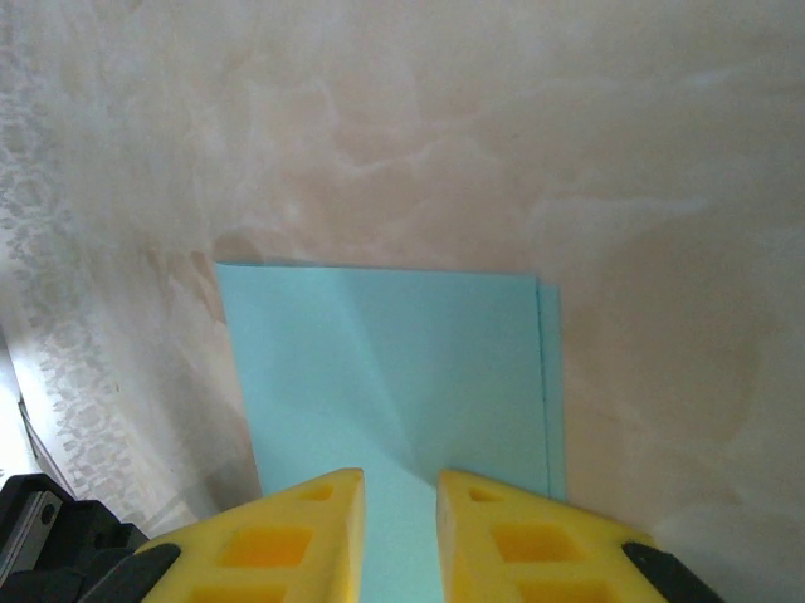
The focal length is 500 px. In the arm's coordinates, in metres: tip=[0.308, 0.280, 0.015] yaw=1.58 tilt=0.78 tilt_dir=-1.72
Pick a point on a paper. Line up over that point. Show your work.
Paper: at (400, 376)
Spot straight below the gripper: (425, 480)
Gap right in the picture: about -0.007 m
Gap up in the picture: about 0.021 m
Picture right, in the arm's axes = (cos(yaw), sin(yaw)) = (cos(1.58), sin(1.58)) = (-0.009, 1.000)
Picture up, in the arm's axes = (-sin(yaw), cos(yaw)) = (-1.000, -0.009)
Move = gap right * picture right + gap up * picture up = -0.007 * (-0.009, 1.000) + 0.021 * (-1.000, -0.009) = (-0.021, -0.007) m
Target = tip + move = (0.308, 0.280) + (-0.021, -0.007) = (0.287, 0.273) m
Length of the move = sqrt((-0.021)^2 + (-0.007)^2) = 0.022 m
Lined up before the move (within 0.02 m)? 0.022 >= 0.02, so no
